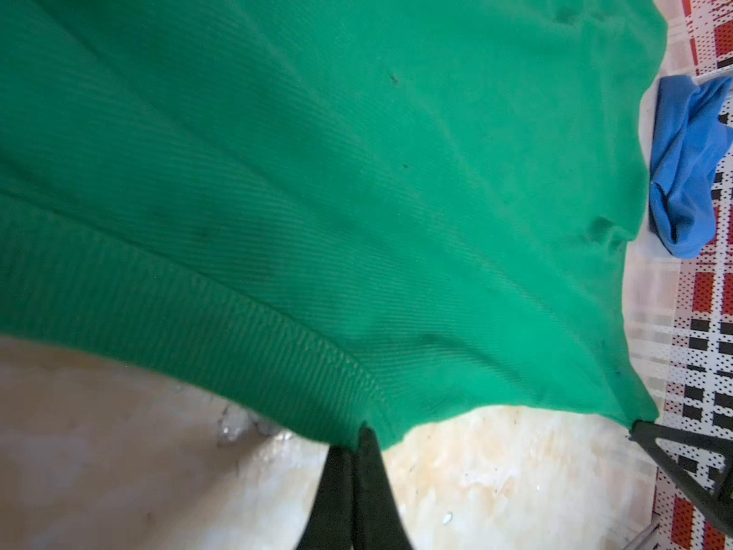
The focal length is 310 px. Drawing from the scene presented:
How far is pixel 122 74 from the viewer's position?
66 millimetres

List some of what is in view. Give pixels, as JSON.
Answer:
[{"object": "green hem", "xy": [218, 334]}]

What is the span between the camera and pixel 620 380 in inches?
11.16

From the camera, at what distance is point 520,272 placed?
0.175m

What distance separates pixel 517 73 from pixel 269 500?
213 millimetres

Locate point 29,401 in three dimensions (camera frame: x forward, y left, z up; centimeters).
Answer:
(6.3, 7.4, -2.6)

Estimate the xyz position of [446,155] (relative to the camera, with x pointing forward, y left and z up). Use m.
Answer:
(0.127, -0.032, 0.046)

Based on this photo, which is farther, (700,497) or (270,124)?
(700,497)

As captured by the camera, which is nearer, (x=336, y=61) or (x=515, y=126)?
(x=336, y=61)

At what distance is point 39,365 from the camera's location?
6.4 cm

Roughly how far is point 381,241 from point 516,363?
0.408 feet

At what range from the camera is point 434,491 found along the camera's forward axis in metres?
0.156

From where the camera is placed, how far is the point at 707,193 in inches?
16.59

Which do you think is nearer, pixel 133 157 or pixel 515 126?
pixel 133 157

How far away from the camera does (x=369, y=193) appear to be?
4.04 inches

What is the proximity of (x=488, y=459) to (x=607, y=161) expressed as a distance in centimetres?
23.1

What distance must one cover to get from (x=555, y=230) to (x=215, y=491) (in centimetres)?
21.9

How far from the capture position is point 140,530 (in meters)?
0.078
